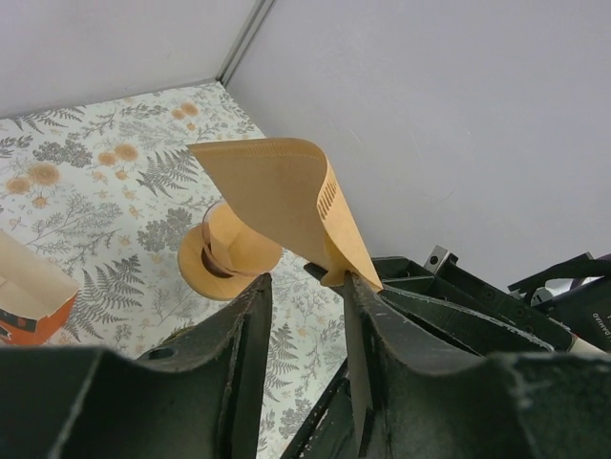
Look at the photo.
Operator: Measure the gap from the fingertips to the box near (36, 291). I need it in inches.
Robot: Approx. 16.0 inches
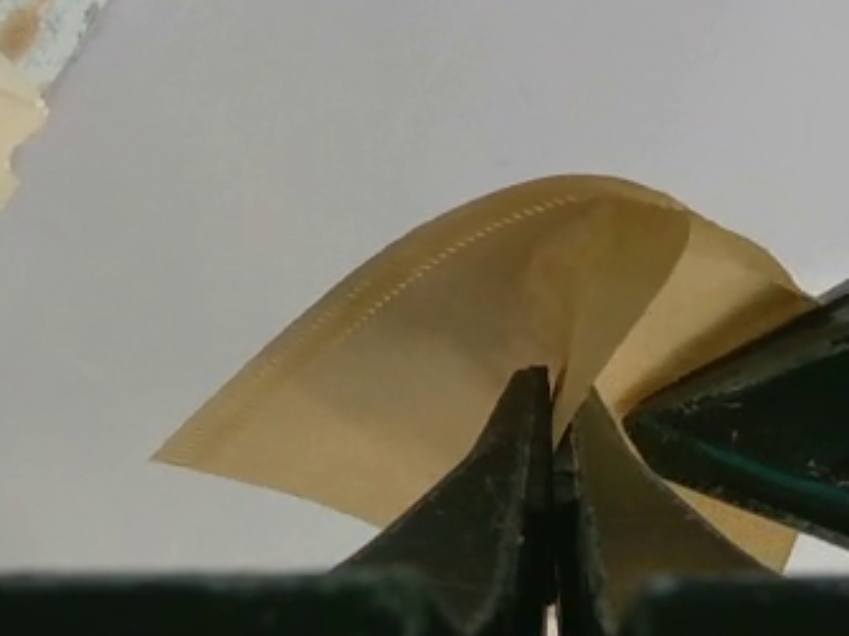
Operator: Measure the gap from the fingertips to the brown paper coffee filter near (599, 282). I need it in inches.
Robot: Approx. 0.7 inches
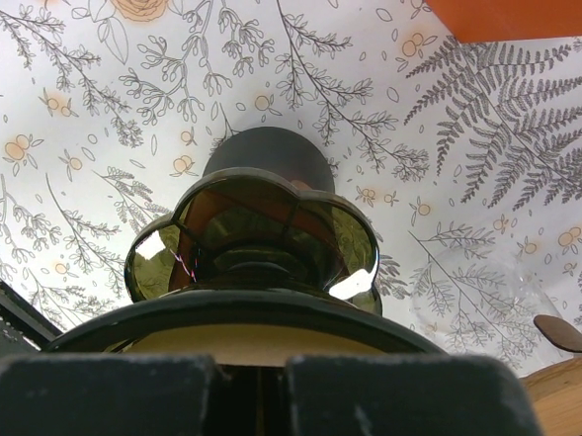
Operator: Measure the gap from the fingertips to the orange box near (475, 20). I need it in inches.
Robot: Approx. 6.6 inches
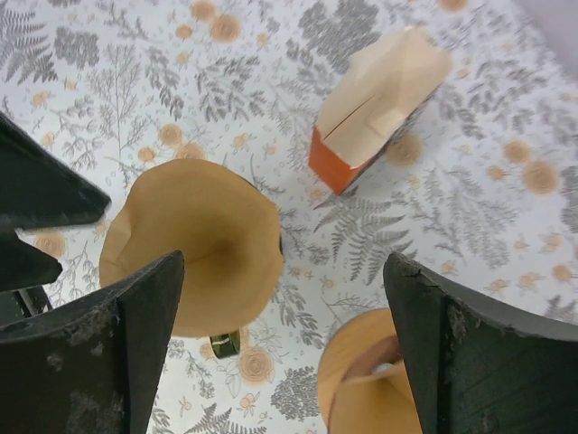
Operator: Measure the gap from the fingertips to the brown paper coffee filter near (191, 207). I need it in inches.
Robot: Approx. 4.0 inches
